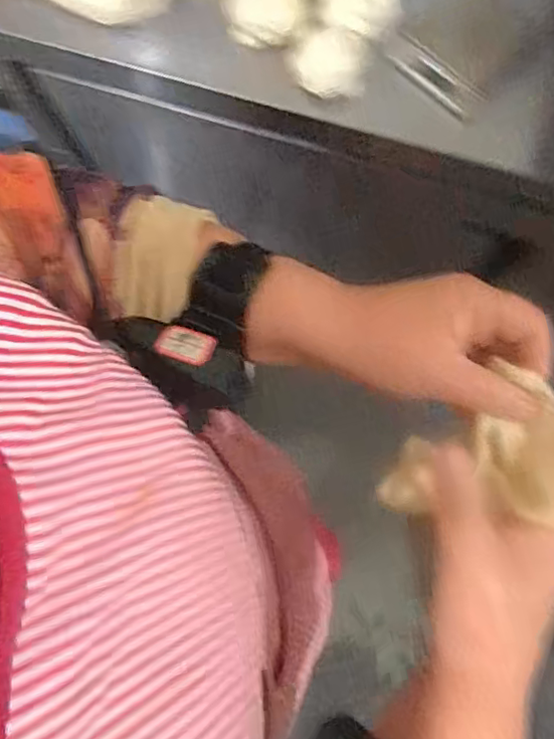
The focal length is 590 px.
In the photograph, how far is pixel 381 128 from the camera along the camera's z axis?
0.597 m

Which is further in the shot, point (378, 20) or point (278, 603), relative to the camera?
point (378, 20)

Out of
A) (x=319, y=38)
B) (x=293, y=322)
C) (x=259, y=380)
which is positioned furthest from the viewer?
(x=259, y=380)

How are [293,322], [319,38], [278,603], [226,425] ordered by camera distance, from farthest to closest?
[319,38] > [226,425] > [278,603] > [293,322]

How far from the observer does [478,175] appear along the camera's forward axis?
611 millimetres

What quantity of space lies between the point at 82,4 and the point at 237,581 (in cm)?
59.7

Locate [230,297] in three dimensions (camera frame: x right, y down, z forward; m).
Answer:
(-0.024, -0.041, 0.327)

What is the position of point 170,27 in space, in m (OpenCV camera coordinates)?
(-0.111, -0.364, 0.625)

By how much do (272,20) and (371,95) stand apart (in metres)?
0.125

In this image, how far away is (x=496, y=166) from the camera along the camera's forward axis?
0.591 meters

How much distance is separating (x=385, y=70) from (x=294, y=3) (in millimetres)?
111

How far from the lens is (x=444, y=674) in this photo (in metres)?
0.261

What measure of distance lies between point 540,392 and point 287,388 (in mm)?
1103

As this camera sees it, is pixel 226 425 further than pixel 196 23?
No

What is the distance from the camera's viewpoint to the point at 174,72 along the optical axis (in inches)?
24.32

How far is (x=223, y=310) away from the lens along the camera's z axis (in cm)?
33.0

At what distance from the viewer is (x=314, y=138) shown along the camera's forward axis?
25.34 inches

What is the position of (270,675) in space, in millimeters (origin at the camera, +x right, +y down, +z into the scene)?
(-2, 186, 368)

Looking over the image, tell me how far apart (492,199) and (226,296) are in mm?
445

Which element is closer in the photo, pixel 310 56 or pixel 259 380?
pixel 310 56

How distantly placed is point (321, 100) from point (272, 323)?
0.374 m

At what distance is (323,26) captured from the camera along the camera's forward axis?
593mm

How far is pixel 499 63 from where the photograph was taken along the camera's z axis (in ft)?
2.002
